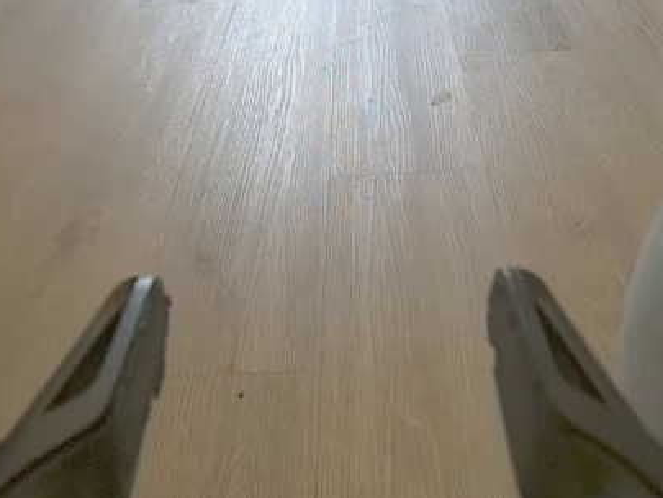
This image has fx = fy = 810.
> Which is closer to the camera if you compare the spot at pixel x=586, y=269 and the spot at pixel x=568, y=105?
the spot at pixel x=586, y=269
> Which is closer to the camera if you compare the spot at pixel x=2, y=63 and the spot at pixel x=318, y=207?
the spot at pixel x=318, y=207
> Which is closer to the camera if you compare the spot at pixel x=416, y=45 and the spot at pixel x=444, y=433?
the spot at pixel x=444, y=433
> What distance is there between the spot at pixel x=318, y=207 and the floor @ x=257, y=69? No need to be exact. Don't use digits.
three hundred sixty-two millimetres
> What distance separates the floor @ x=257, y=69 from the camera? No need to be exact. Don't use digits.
one thousand one hundred fifty-six millimetres
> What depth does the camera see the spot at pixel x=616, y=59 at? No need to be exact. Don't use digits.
one thousand sixty-nine millimetres
